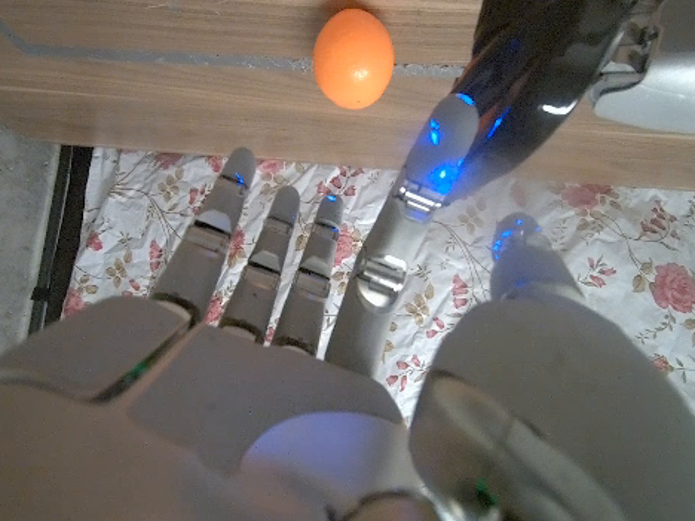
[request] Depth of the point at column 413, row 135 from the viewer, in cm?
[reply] 50.5 centimetres
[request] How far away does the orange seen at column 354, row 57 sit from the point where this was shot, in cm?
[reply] 28.5 centimetres
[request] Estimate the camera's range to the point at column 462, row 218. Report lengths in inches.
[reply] 24.0 inches
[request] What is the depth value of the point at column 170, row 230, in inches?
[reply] 24.1 inches
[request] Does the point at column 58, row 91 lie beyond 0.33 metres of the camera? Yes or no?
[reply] Yes
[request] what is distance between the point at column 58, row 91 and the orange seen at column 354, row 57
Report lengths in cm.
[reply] 44.1 centimetres
